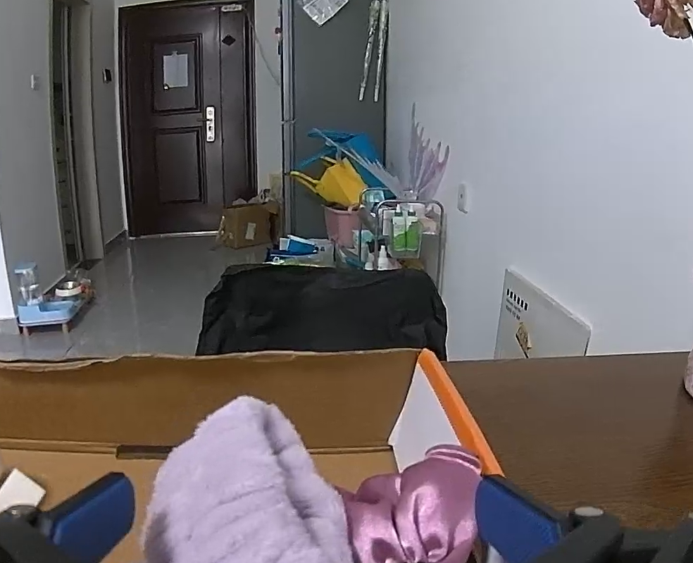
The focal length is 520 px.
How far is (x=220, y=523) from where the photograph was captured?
132mm

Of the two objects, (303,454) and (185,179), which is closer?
(303,454)

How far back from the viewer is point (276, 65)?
13.983ft

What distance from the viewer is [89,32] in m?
3.271

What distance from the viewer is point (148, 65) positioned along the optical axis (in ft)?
13.355

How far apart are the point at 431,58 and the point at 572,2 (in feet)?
3.425

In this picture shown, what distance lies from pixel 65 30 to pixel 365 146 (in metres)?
2.456

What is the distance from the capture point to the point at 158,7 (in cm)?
392.1

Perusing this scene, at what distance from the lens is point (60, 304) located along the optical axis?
251.0 cm

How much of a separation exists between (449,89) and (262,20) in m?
3.003

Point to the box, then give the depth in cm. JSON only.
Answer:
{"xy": [163, 388], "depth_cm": 29.4}

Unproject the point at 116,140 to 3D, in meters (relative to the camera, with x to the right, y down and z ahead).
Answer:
(-1.948, -1.275, 4.131)

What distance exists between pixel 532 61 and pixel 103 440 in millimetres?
1255

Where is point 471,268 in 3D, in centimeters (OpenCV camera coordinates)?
(40.1, -4.6, 166.0)

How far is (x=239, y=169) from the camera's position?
14.690 feet

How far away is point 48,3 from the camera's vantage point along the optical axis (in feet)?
8.369

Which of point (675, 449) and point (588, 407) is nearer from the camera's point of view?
point (675, 449)

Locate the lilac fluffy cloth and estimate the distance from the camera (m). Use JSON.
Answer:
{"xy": [249, 522], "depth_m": 0.130}

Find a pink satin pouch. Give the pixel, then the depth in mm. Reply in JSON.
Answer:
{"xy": [411, 533], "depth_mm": 153}

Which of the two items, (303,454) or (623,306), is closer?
(303,454)
